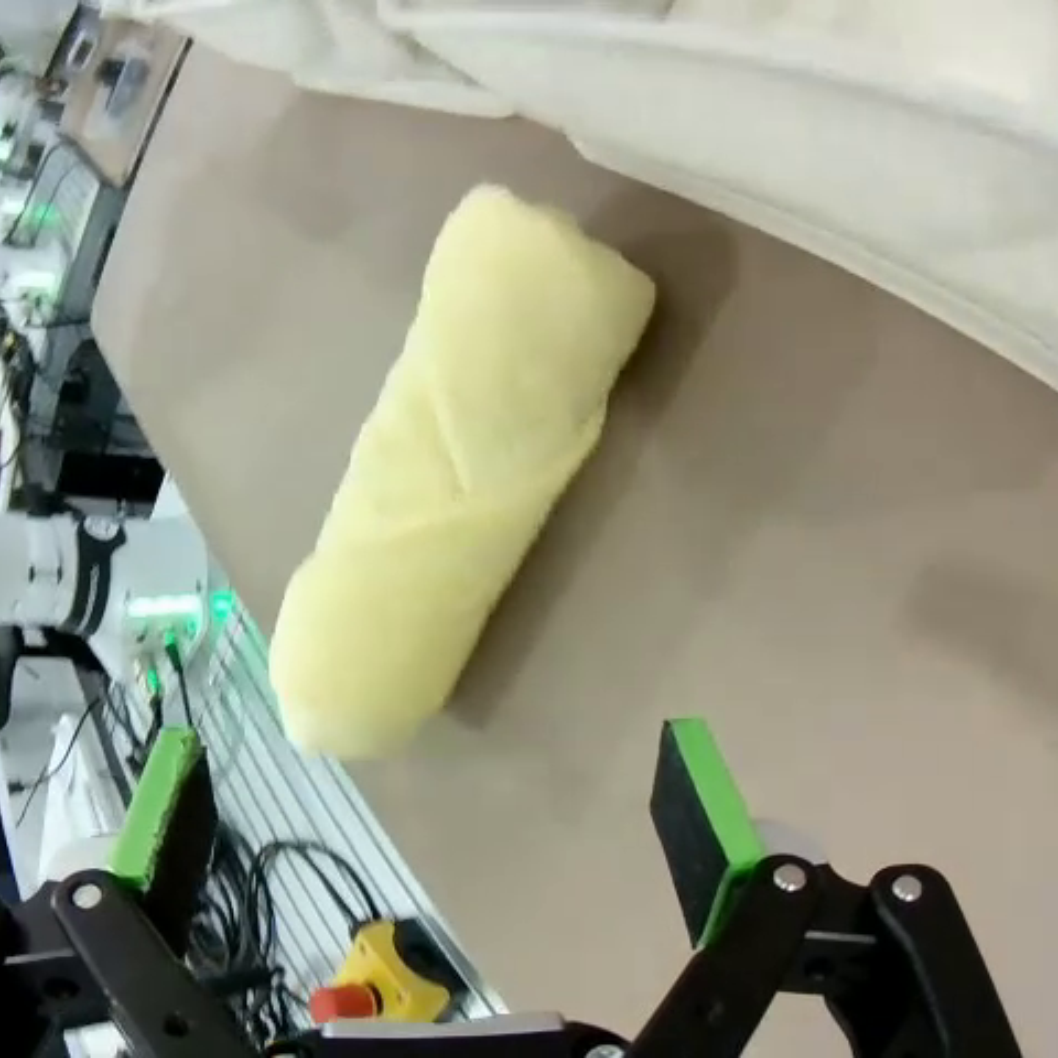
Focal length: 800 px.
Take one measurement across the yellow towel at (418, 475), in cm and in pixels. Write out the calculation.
Real span: about 7.5 cm
Edge pixels: (352, 447), (541, 528)
Span in pixels = sqrt((541 - 352)^2 + (528 - 447)^2) = 206 px
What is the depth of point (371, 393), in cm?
40.7
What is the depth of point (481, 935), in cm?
32.2
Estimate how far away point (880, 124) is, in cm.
11.5
